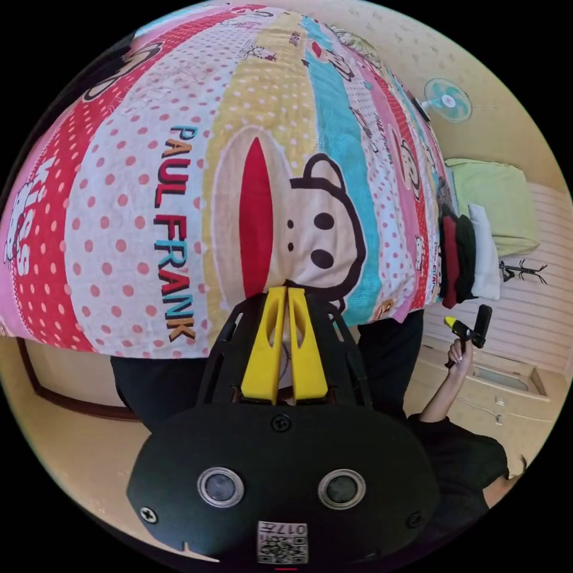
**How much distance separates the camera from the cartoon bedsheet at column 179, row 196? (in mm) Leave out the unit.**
84

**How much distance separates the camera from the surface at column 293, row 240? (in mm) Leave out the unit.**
132

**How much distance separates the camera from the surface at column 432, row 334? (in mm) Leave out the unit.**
1726

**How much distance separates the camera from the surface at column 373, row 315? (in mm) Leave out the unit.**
226

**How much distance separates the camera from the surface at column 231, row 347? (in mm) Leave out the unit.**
78

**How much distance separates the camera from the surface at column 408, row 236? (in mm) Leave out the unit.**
250

